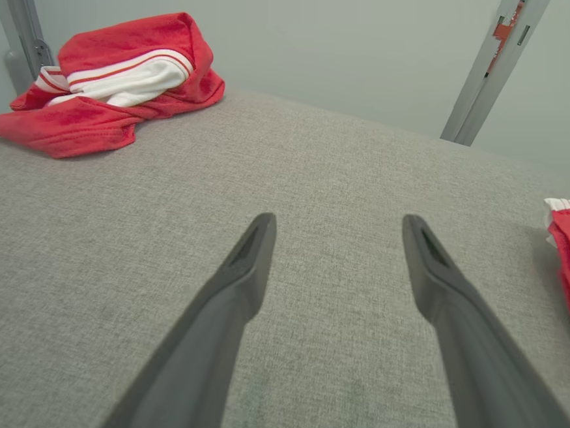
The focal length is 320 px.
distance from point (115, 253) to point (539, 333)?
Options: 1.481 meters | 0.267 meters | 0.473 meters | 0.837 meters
0.267 meters

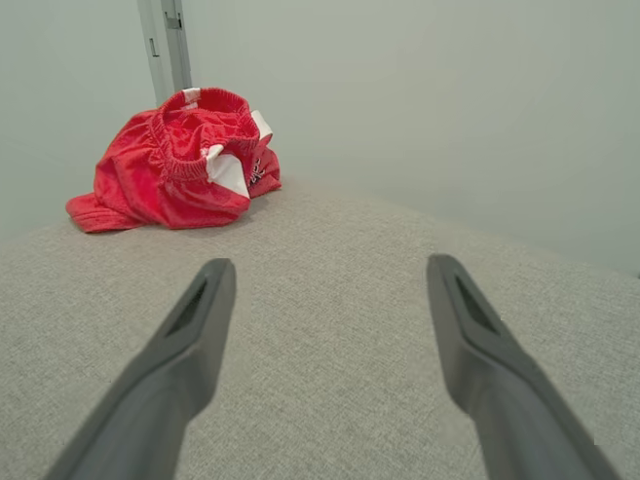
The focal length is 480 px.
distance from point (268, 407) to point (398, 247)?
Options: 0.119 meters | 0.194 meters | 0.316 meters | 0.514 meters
0.194 meters

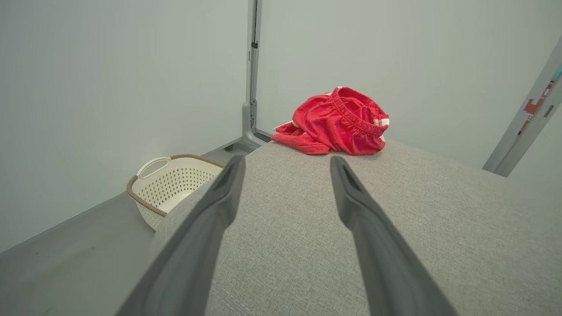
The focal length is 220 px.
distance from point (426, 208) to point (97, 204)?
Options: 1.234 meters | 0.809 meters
0.809 meters

